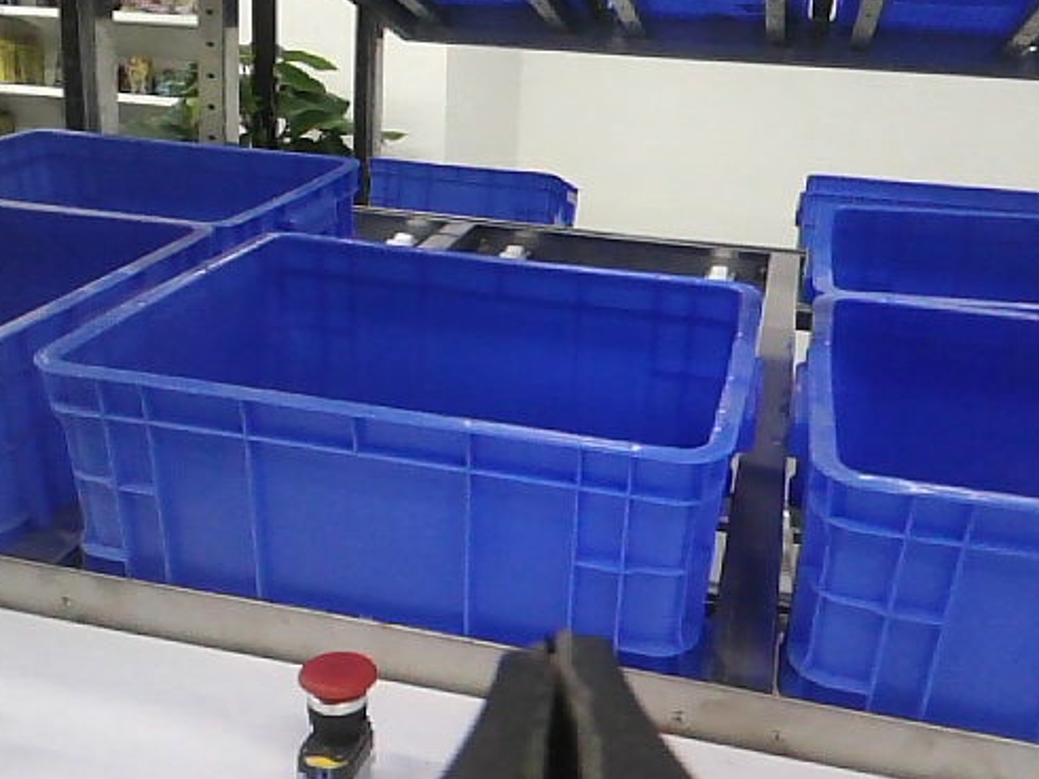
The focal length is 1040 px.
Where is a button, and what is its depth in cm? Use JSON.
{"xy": [337, 733], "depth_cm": 51.7}
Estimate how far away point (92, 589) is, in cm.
69.1
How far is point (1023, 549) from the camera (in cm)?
53.0
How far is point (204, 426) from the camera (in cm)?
62.3
